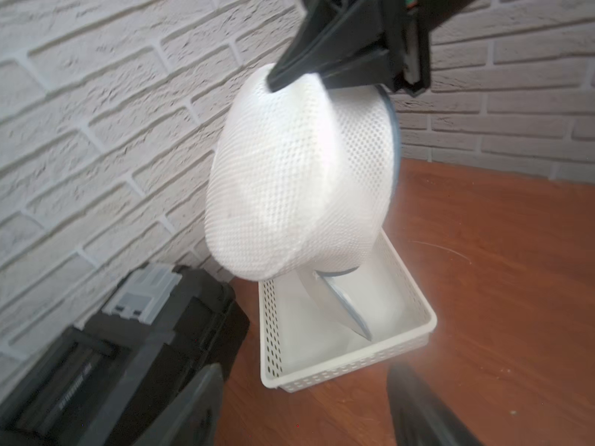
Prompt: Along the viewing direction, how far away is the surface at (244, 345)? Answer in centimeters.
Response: 49.6 centimeters.

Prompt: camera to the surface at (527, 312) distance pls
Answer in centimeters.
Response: 35.3 centimeters.

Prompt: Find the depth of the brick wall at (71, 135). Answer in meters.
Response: 0.436 meters.

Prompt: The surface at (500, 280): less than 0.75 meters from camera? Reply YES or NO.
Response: YES.

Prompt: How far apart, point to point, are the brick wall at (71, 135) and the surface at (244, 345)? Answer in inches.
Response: 18.1 inches.

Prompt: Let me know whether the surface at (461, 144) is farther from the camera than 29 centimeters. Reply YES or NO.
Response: YES.

